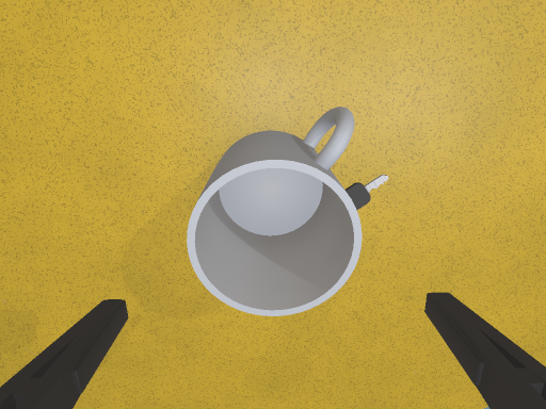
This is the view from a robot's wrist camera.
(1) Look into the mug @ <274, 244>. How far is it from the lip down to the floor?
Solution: roughly 9 cm
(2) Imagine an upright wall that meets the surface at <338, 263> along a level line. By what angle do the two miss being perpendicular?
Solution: roughly 90 degrees
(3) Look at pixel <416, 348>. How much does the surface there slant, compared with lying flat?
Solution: roughly 0 degrees
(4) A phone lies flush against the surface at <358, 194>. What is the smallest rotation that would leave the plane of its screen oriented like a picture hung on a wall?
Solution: roughly 90 degrees
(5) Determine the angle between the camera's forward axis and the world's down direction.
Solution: roughly 21 degrees
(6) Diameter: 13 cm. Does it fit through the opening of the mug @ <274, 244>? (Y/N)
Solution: N
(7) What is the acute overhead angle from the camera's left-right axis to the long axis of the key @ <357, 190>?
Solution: roughly 36 degrees
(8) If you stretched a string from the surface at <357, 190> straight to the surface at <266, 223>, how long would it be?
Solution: roughly 8 cm
